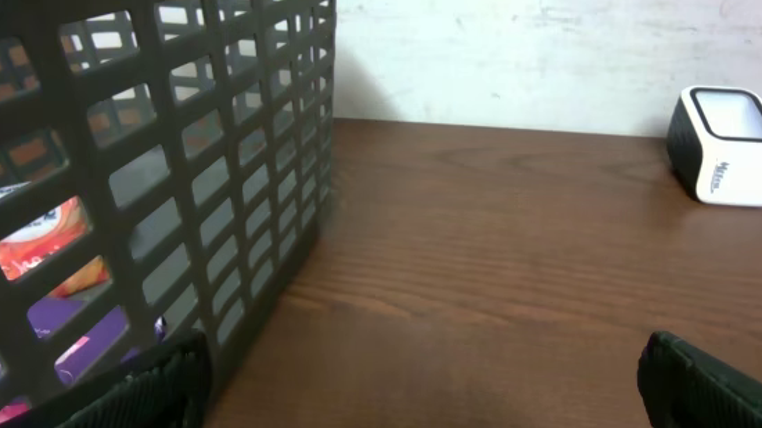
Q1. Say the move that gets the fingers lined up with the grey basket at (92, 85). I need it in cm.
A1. left by 9.2, then up by 4.5

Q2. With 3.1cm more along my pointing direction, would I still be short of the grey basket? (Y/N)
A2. Y

